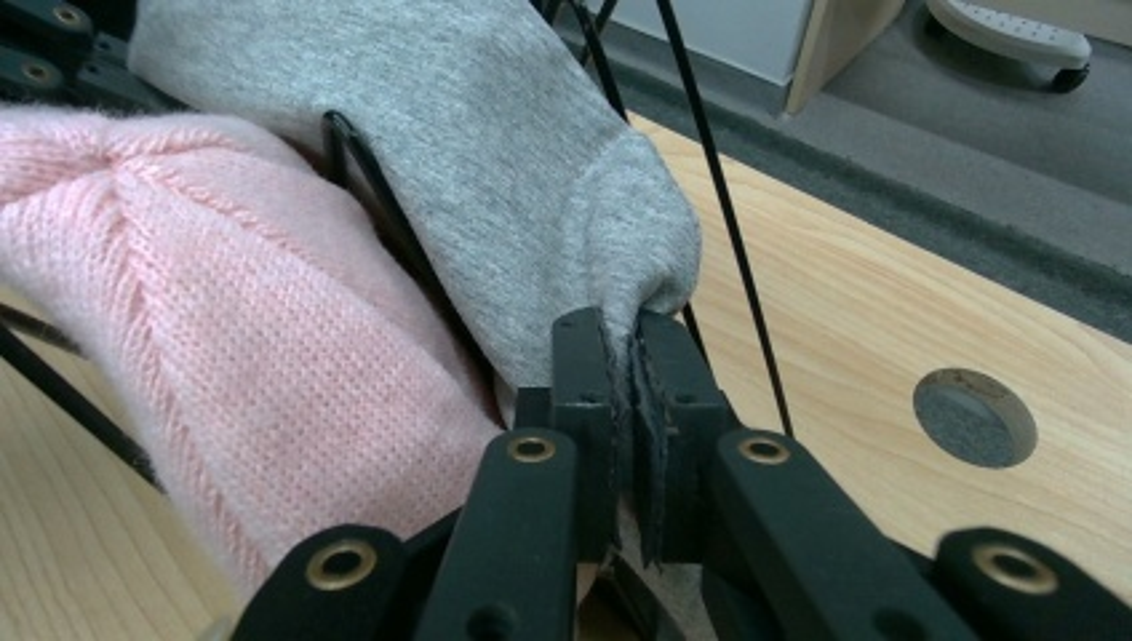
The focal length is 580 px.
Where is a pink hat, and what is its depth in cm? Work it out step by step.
Location: (201, 260)
Opposite edges: (119, 392), (359, 209)
Size in the image = sqrt((359 - 119)^2 + (392 - 209)^2) = 302 px
Real size ≈ 4.2 cm
Distance = focal length * real size / size in the image = 580 * 4.2 / 302 = 8.1 cm
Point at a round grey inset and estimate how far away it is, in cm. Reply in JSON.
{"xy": [975, 420], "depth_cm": 25.7}
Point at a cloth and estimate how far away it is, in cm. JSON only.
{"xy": [551, 217], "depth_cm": 12.1}
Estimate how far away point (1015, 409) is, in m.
0.259
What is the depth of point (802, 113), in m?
1.350
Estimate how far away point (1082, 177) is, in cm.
116.8
